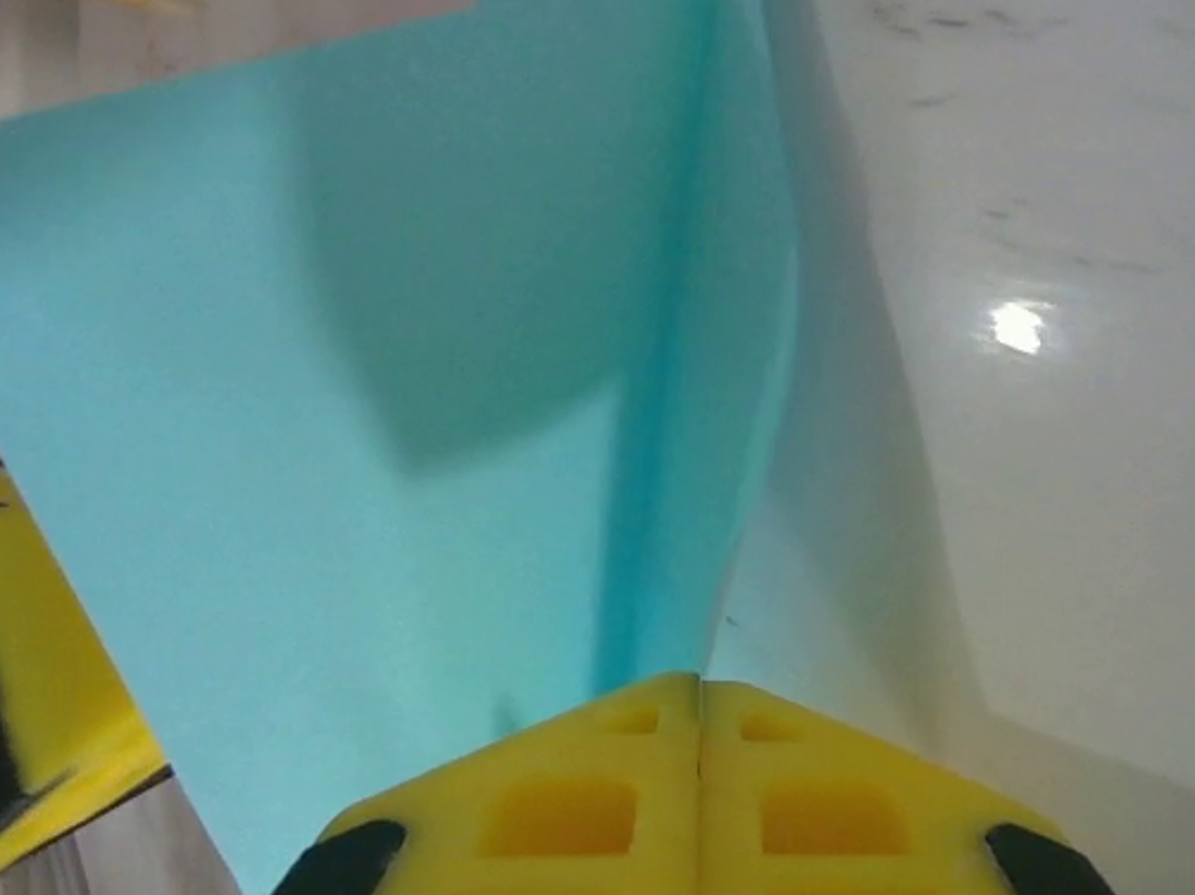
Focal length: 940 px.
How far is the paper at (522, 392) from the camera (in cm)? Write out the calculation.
Actual size ≈ 8.1 cm
Edge pixels: (48, 536), (793, 310)
Size in the image = √((793 - 48)² + (536 - 310)²) = 779 px
Depth = focal length · actual size / size in the image = 940 · 8.1 / 779 = 9.8 cm
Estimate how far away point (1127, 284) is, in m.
0.074
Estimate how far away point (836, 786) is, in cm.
7.1
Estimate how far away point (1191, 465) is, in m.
0.070
